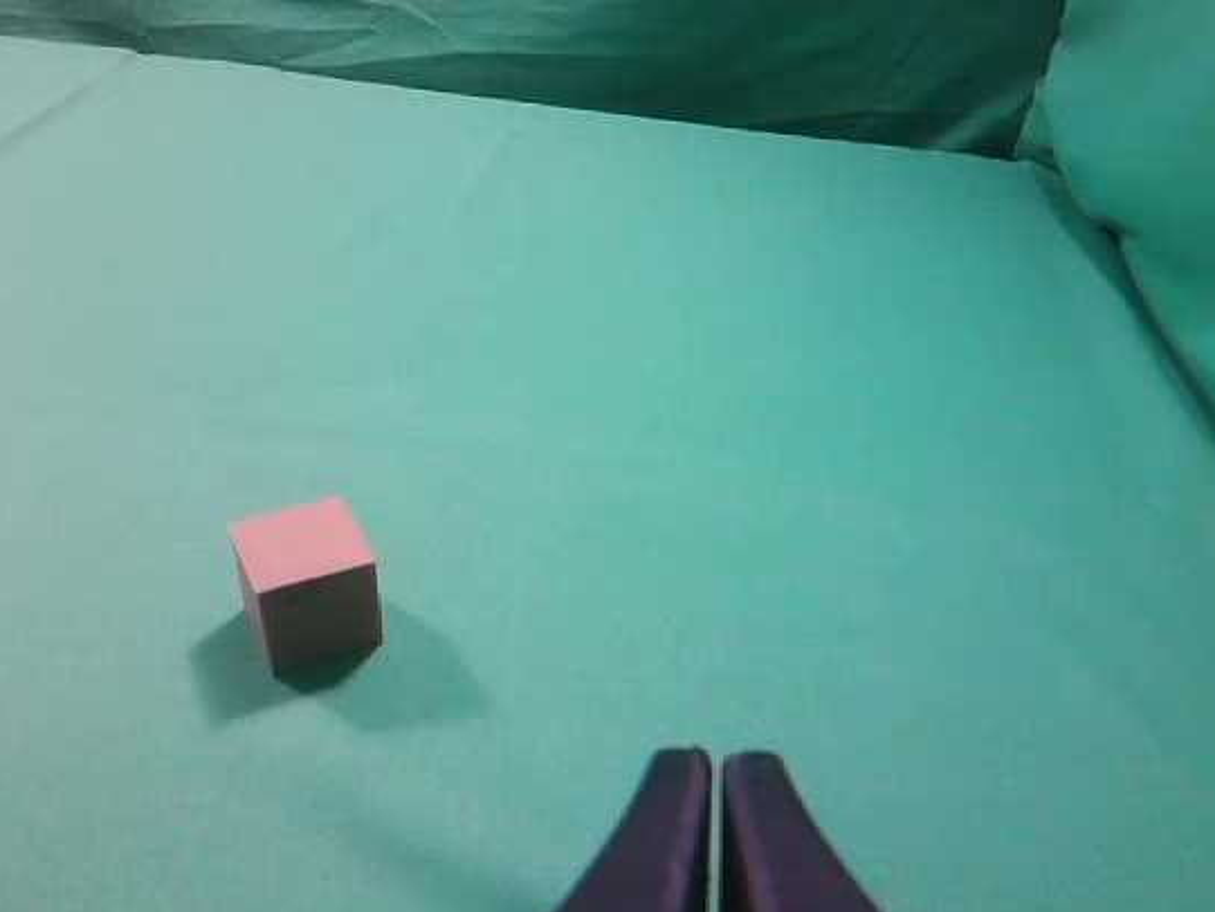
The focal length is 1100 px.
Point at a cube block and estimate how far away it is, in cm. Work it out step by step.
Location: (304, 580)
Edge pixels: (292, 506), (329, 657)
Apparent size = sqrt((329 - 292)**2 + (657 - 506)**2) = 155 px
Actual size ~ 4.2 cm
Distance = focal length * actual size / apparent size = 1100 * 4.2 / 155 = 29.8 cm
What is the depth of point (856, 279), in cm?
50.8
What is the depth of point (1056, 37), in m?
0.650
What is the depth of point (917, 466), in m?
0.395
